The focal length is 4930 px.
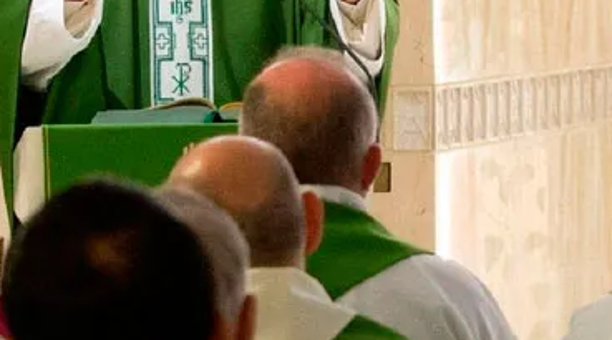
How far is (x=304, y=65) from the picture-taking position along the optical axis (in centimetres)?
908

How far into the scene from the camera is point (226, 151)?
23.8 feet

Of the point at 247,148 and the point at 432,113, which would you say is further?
the point at 432,113

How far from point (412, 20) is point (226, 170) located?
34.0ft

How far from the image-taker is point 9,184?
1310cm

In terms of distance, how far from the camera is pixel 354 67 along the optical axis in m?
12.8

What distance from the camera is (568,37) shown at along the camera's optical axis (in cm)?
1974

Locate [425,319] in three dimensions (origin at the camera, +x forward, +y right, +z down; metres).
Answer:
(9.03, 0.22, 0.27)

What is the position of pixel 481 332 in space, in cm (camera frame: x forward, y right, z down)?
(918, 33, 30)

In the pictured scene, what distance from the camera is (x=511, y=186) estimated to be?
1870cm

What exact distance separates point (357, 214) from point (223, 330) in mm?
3863

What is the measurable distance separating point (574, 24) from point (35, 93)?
661cm

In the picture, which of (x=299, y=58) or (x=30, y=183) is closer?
(x=299, y=58)

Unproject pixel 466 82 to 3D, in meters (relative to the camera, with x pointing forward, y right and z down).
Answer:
(18.01, 0.59, -0.32)

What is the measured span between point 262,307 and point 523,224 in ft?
37.9

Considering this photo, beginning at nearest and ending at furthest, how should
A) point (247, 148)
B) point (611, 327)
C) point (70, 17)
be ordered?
point (247, 148), point (611, 327), point (70, 17)

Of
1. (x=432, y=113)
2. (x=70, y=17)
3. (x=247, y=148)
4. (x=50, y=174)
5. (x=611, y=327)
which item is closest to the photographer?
(x=247, y=148)

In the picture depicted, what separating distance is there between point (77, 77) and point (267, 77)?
4.89 m

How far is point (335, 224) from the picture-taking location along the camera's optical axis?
8.99 meters

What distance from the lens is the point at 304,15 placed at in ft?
46.0

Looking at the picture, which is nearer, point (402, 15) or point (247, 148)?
point (247, 148)

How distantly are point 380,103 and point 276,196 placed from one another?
5.92m

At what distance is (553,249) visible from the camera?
63.9 ft
